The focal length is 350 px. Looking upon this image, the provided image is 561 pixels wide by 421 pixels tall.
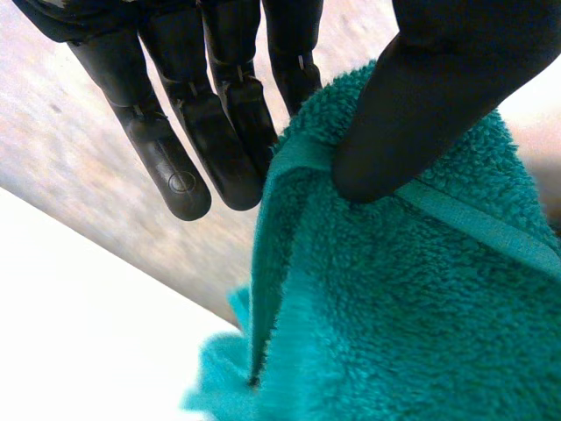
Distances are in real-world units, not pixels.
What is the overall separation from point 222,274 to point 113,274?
0.13 m

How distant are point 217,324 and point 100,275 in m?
0.15

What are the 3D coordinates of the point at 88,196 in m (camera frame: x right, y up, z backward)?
(-0.248, 0.021, -0.439)

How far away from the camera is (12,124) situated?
43.2cm

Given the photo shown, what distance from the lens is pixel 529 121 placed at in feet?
1.09

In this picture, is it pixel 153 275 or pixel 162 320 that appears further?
pixel 153 275

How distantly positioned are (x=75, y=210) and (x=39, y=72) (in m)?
0.18

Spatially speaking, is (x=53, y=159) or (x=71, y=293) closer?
(x=71, y=293)

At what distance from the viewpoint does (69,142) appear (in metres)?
0.43

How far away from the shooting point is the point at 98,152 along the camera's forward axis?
0.44m

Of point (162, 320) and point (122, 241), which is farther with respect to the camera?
point (122, 241)

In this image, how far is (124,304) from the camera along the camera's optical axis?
14.20 inches

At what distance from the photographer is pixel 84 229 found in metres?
0.44

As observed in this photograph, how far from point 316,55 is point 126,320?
380mm

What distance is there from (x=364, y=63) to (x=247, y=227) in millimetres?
257

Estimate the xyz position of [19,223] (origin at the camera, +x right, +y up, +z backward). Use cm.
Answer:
(-29.8, -1.1, -38.9)

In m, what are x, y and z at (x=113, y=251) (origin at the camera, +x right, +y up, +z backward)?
(-0.217, -0.049, -0.443)

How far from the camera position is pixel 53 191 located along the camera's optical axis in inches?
17.22

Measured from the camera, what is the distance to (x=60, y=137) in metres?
0.43

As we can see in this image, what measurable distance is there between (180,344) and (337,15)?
17.06 inches

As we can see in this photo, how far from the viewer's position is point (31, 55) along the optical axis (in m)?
0.43
